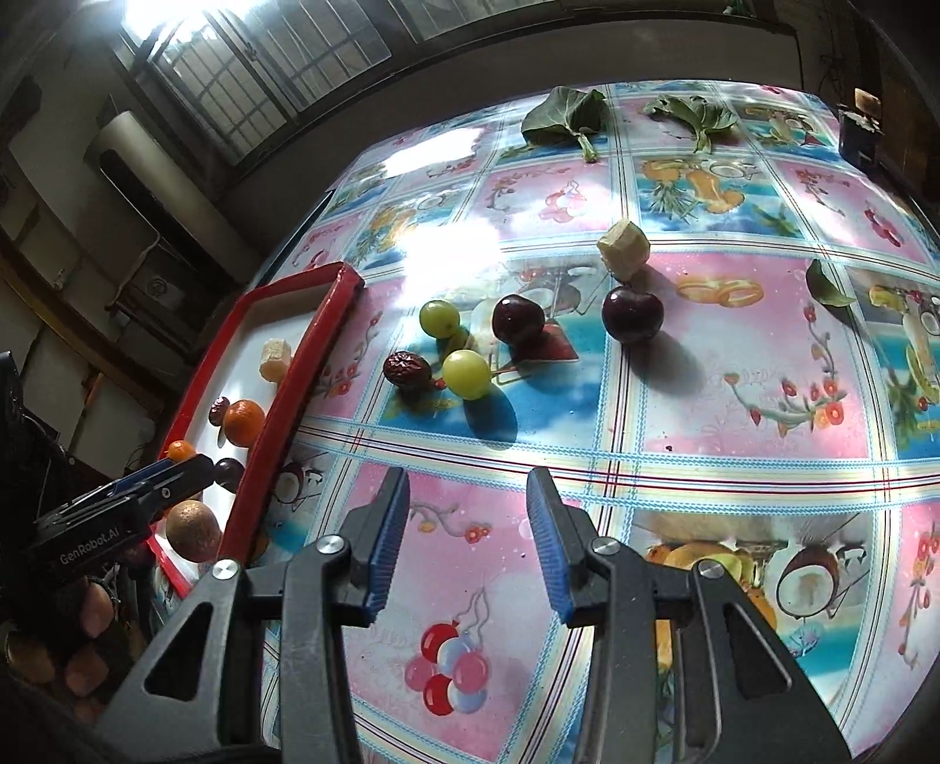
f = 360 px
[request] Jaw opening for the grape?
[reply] ~2.4cm
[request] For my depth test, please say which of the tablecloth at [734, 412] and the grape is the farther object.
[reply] the grape
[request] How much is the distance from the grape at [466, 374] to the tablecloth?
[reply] ~12.9cm
